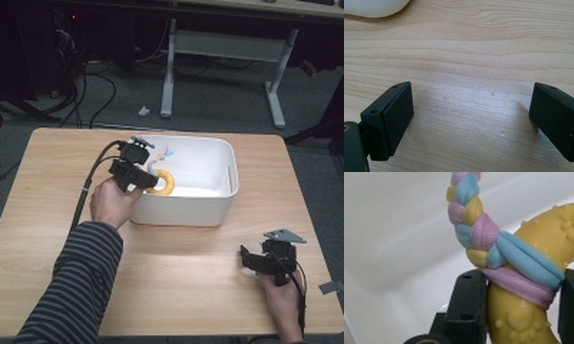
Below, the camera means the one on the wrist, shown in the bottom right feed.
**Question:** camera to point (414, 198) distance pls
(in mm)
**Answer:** About 242mm.

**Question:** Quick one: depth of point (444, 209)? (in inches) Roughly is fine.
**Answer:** About 10in.

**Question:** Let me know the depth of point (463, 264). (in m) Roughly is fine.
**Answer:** About 0.25m.

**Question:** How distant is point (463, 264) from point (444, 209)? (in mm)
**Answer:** About 46mm.

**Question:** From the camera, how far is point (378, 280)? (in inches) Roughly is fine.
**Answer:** About 10in.

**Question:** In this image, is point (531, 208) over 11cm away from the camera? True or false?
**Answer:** True.

